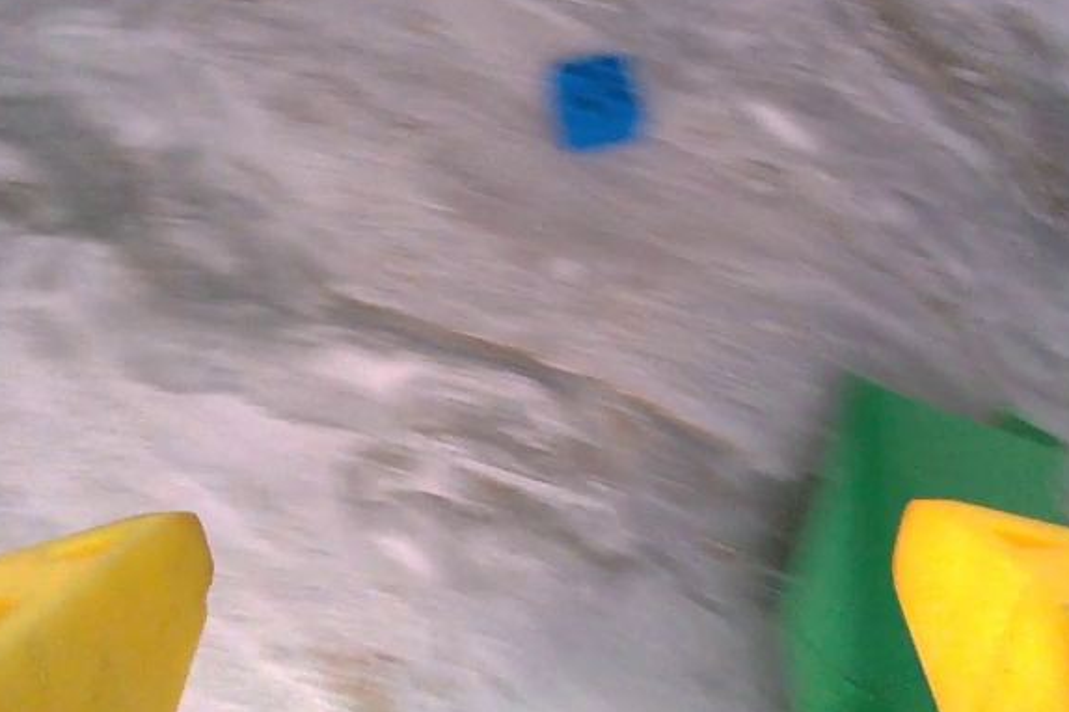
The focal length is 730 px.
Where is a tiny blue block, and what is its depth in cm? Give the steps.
Pixel: (595, 101)
Edge pixels: (591, 55), (604, 150)
Apparent span = √((604 - 591)² + (150 - 55)²) = 96 px
True span ≈ 3.8 cm
Depth = focal length · true span / apparent span = 730 · 3.8 / 96 = 28.9 cm
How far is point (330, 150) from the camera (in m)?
0.293
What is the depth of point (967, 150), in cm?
31.4
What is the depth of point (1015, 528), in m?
0.081
